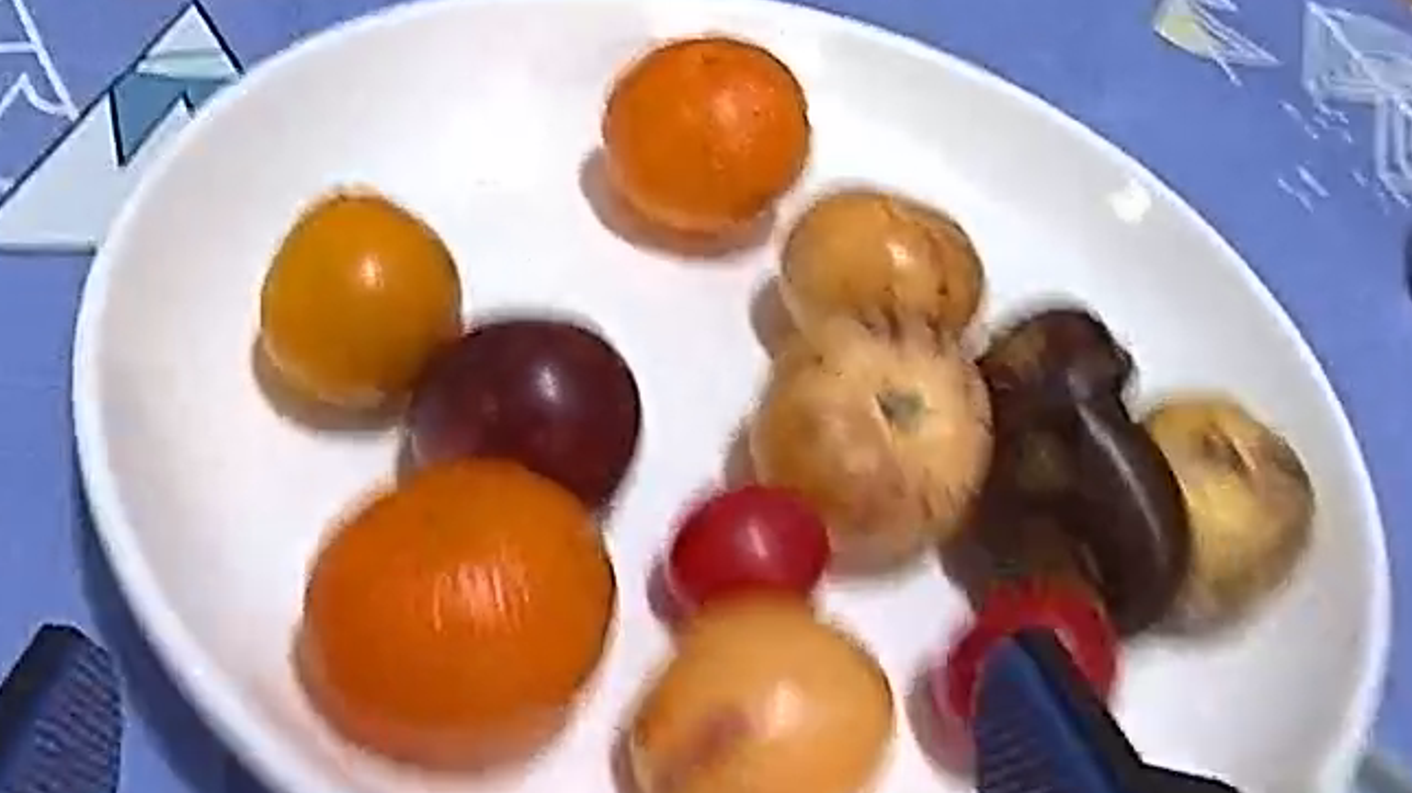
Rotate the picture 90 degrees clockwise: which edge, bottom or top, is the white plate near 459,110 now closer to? top
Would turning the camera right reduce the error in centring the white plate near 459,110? no
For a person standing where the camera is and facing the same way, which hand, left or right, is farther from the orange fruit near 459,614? right
